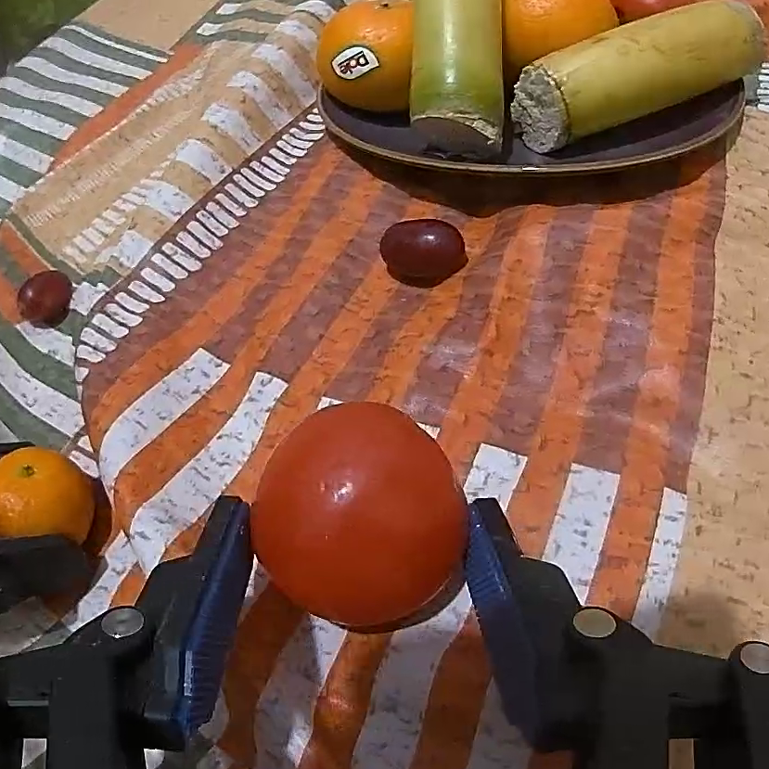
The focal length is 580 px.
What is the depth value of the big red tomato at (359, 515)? The big red tomato at (359, 515) appears at a camera distance of 10.2 cm.
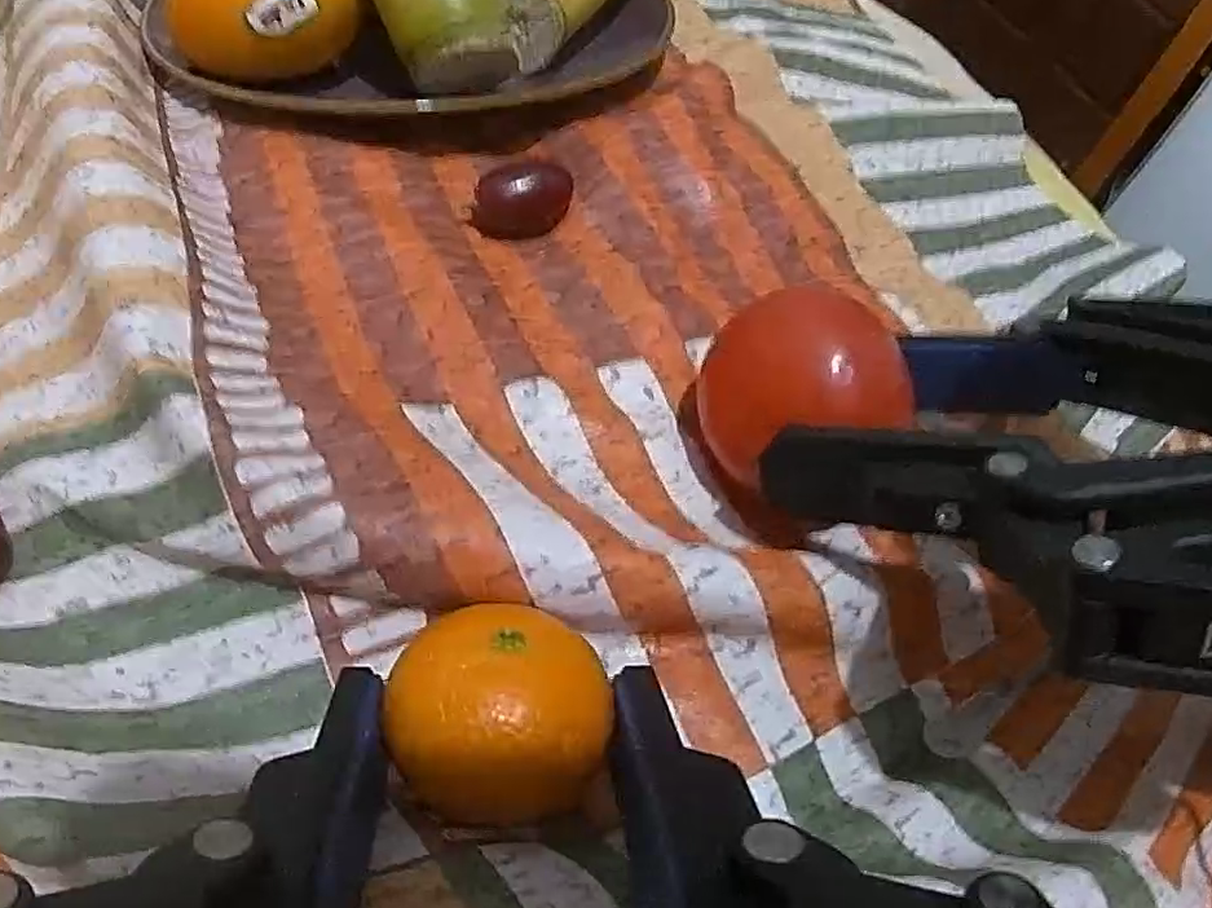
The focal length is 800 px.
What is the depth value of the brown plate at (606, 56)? The brown plate at (606, 56) appears at a camera distance of 22.9 cm.
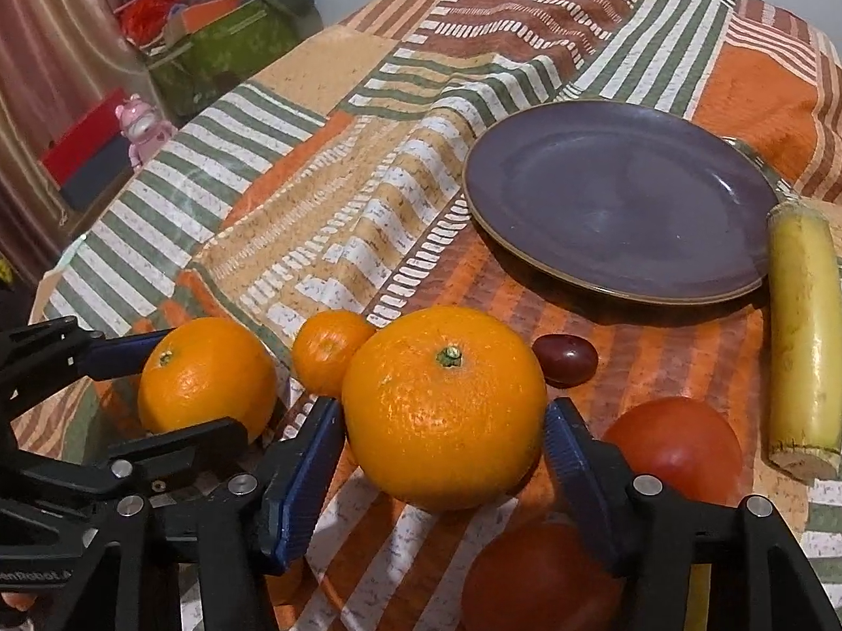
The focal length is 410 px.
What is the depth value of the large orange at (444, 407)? The large orange at (444, 407) appears at a camera distance of 10.0 cm.
